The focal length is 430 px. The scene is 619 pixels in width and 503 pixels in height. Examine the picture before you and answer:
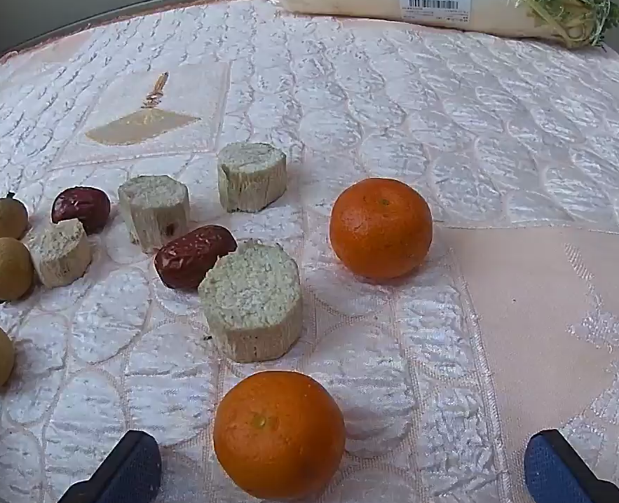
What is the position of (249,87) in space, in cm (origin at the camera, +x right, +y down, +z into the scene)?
(-3.9, -10.6, 26.3)

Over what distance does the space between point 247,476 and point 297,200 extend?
4.62 inches

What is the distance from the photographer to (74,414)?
0.379 feet

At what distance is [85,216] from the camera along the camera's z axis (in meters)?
0.168

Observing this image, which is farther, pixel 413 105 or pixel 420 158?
pixel 413 105

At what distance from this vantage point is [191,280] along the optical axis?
0.469ft

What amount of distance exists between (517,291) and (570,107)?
181 millimetres

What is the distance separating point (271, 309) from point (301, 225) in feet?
0.182

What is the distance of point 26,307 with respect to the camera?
0.148 m

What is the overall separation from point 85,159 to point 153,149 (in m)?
0.045

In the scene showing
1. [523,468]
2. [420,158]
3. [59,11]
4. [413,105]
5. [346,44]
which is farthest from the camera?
[59,11]

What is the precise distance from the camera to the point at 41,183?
8.30 inches

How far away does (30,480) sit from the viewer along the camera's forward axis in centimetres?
10.0

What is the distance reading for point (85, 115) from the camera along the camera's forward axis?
26.6 cm

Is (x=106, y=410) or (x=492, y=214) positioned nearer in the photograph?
(x=106, y=410)

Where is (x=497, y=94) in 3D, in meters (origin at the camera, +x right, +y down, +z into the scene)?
(0.117, -0.105, 0.247)

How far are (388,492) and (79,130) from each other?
0.273 m

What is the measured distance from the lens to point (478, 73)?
268mm

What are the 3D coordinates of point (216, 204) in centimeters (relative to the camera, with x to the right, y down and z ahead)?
(-3.9, -2.1, 18.1)

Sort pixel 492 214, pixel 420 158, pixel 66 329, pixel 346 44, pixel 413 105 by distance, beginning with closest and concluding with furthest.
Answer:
pixel 66 329
pixel 492 214
pixel 420 158
pixel 413 105
pixel 346 44

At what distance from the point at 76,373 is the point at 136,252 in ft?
0.183

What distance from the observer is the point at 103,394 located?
120 millimetres

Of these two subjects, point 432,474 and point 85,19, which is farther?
point 85,19
